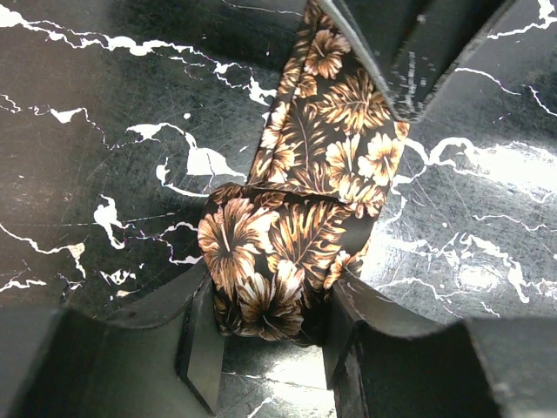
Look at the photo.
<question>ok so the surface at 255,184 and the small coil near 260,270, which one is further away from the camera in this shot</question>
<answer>The surface at 255,184.</answer>
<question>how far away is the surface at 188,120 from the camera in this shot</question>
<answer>Approximately 155mm.</answer>
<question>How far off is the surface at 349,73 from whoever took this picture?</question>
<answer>Approximately 159mm.</answer>
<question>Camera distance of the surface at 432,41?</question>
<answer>Approximately 128mm.</answer>
